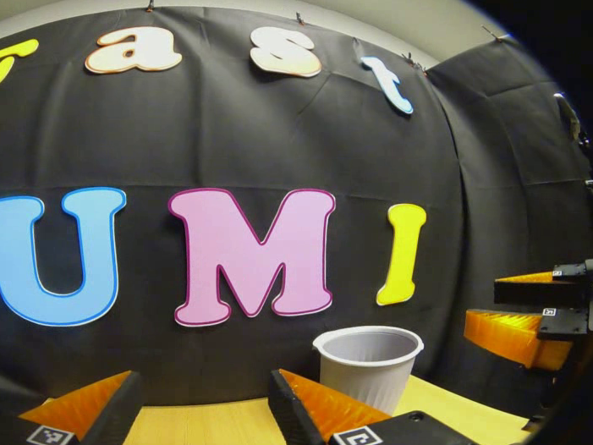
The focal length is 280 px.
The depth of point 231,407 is 0.470 m.
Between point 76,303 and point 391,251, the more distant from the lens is point 391,251.
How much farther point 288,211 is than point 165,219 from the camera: 0.097 m.
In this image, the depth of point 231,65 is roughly 0.521 m.
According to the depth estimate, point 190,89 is 0.467 m from the camera.
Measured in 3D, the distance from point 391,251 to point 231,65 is 0.605 m.
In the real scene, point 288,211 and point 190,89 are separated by 0.346 m, point to point.
